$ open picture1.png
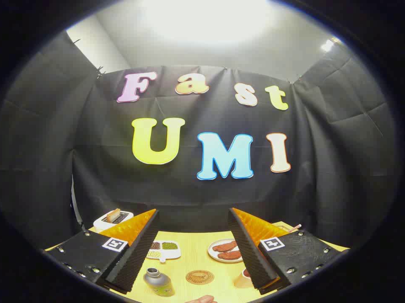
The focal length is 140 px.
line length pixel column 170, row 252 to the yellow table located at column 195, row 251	10.3 centimeters
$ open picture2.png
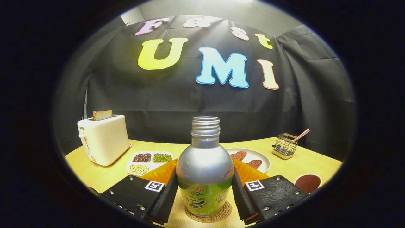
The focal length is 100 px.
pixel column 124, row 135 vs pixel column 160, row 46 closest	pixel column 124, row 135
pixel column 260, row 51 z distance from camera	58.8 centimeters
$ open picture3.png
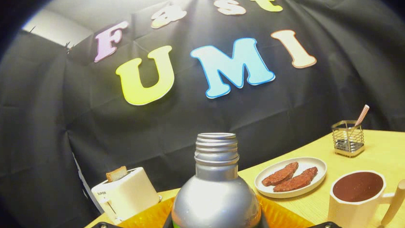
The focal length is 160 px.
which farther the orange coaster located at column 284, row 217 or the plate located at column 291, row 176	the plate
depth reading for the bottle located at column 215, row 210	7.7 centimeters
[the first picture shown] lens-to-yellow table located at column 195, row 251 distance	42.0 centimeters
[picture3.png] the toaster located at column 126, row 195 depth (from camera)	31.2 centimeters
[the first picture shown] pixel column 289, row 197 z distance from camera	74.5 centimeters
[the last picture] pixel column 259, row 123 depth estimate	60.9 centimeters
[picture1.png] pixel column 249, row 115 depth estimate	84.1 centimeters
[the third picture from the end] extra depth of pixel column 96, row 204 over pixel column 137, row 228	50.7 centimeters
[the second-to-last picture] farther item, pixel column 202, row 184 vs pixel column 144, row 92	pixel column 144, row 92
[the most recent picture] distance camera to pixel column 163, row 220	8.5 centimeters
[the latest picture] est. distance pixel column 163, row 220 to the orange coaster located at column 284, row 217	8.7 centimeters
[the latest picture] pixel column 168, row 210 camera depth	10.2 centimeters
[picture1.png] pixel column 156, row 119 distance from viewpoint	77.2 centimeters
